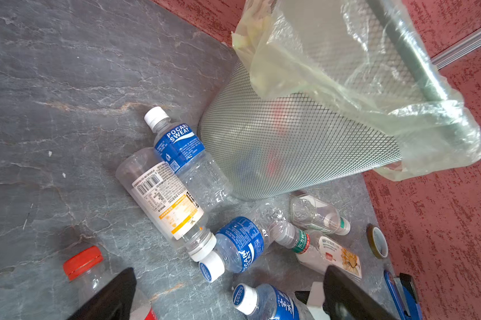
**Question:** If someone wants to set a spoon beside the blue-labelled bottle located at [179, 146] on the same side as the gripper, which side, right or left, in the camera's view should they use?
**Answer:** right

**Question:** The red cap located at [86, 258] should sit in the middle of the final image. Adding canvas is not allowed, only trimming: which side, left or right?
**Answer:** right

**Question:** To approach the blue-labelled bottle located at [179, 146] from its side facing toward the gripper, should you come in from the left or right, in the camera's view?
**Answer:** right

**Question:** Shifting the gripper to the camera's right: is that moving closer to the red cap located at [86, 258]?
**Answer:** no

